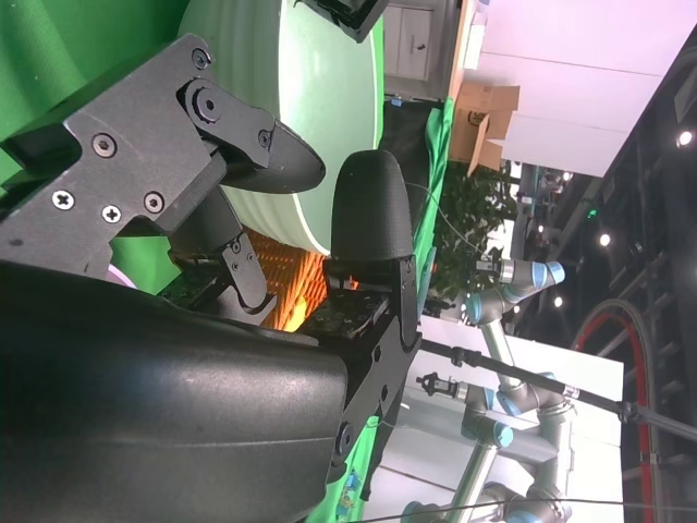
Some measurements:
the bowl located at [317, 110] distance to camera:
13.8 inches.
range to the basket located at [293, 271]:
12.3 inches.
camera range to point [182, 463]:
2.8 inches.
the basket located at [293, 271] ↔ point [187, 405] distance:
9.6 inches.
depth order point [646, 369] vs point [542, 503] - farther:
Point [646, 369].
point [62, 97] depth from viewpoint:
7.7 inches.
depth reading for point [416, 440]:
76.0 inches.
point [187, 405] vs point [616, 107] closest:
Point [187, 405].
